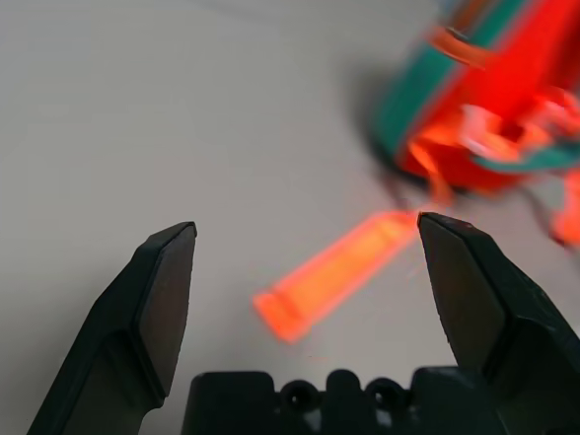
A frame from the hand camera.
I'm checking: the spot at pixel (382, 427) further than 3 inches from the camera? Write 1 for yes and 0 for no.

0

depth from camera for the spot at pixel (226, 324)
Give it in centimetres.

19.5 centimetres

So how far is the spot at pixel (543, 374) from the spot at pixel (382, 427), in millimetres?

36 millimetres

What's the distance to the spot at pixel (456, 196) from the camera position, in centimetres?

39.9 centimetres

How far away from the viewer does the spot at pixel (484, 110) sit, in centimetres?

29.4 centimetres

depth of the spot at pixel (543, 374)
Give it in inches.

2.8 inches

